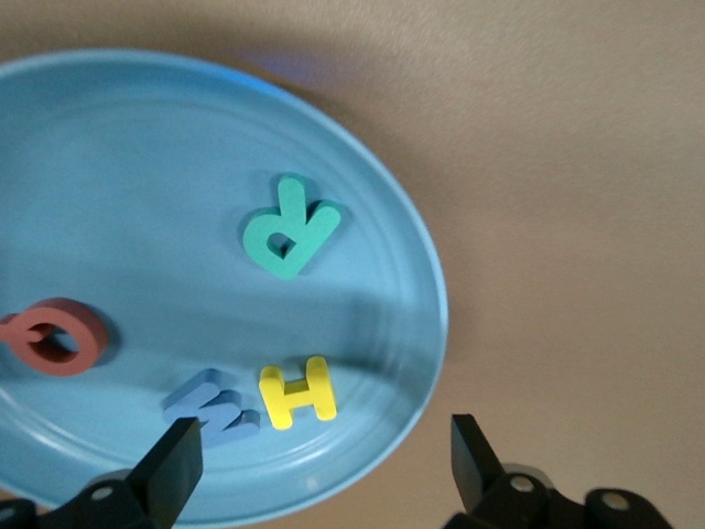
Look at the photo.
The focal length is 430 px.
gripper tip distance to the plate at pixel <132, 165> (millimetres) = 115
